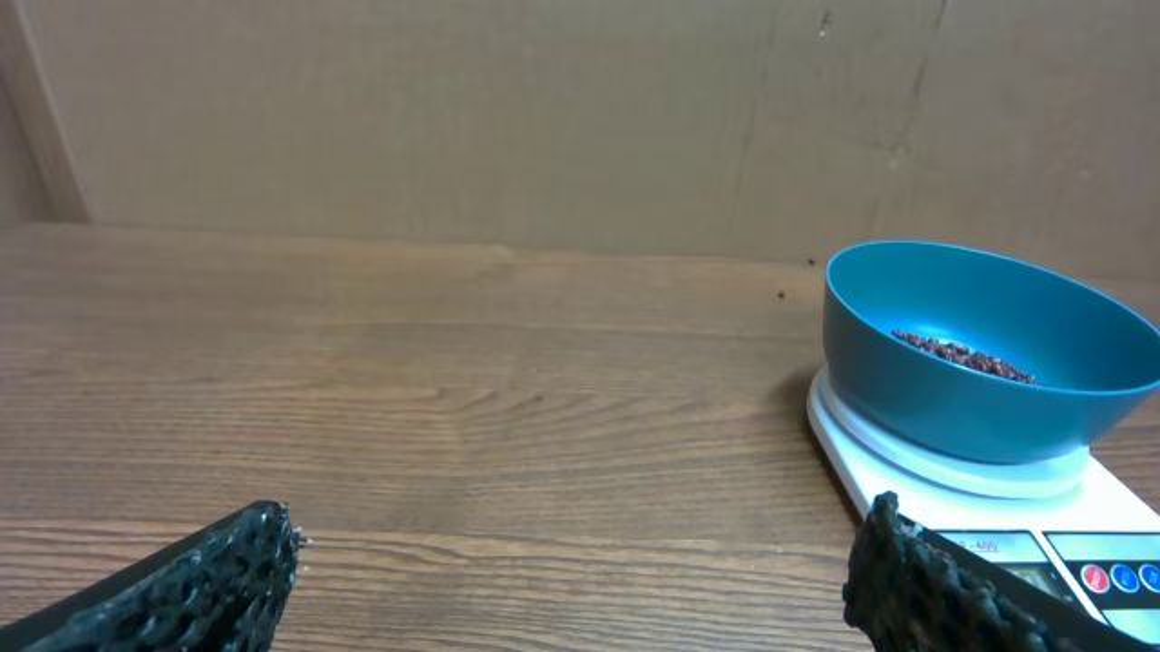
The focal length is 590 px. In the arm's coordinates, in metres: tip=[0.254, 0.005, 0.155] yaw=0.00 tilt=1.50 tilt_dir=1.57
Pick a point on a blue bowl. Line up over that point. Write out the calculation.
Blue bowl: at (952, 292)
Spot straight below the gripper: below the image
Error right in the image: about 0.256 m
Error up in the image: about 0.292 m
Image right, in the arm's axes = (cos(yaw), sin(yaw)) = (cos(0.00), sin(0.00)) = (1.000, 0.000)
Image up, in the arm's axes = (-sin(yaw), cos(yaw)) = (0.000, 1.000)
Move = error right * image right + error up * image up = 0.256 * (1.000, 0.000) + 0.292 * (0.000, 1.000) = (0.256, 0.292) m
Target = tip + move = (0.254, 0.005) + (0.256, 0.292) = (0.510, 0.297) m
Distance to move = sqrt(0.256^2 + 0.292^2) = 0.388 m
Lined up before the move (within 0.02 m)? 0.388 >= 0.02, so no
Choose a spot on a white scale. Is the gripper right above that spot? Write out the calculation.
White scale: at (1044, 515)
Spot straight below the gripper: below the image
Error right in the image: about 0.246 m
Error up in the image: about 0.146 m
Image right, in the arm's axes = (cos(yaw), sin(yaw)) = (cos(0.00), sin(0.00)) = (1.000, 0.000)
Image up, in the arm's axes = (-sin(yaw), cos(yaw)) = (0.000, 1.000)
Move = error right * image right + error up * image up = 0.246 * (1.000, 0.000) + 0.146 * (0.000, 1.000) = (0.246, 0.146) m
Target = tip + move = (0.254, 0.005) + (0.246, 0.146) = (0.500, 0.151) m
Distance to move = sqrt(0.246^2 + 0.146^2) = 0.286 m
Lined up (within 0.02 m)? 0.286 >= 0.02, so no
